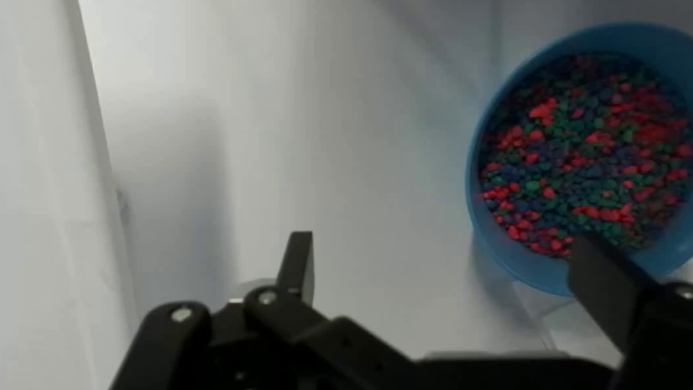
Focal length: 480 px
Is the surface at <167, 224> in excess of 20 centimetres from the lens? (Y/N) Y
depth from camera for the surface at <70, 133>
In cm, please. 24
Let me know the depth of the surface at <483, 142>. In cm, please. 29
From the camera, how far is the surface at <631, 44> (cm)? 27
